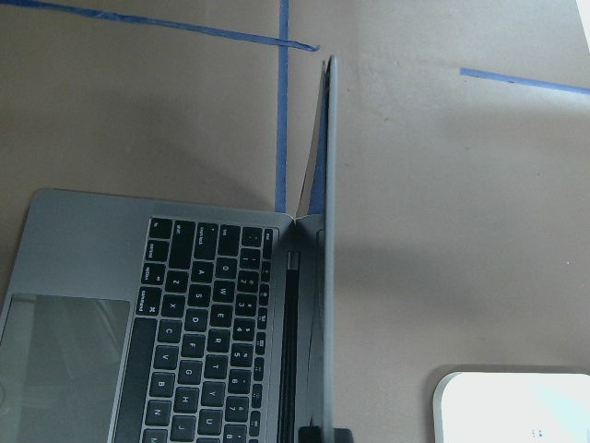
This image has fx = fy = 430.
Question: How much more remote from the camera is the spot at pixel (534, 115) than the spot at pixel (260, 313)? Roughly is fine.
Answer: 145 millimetres

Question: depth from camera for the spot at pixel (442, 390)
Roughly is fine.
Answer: 370 millimetres

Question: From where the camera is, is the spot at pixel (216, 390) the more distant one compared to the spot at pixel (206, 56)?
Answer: no

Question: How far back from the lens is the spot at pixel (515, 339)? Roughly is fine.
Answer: 405 millimetres

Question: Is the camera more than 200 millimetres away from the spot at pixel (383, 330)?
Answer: yes

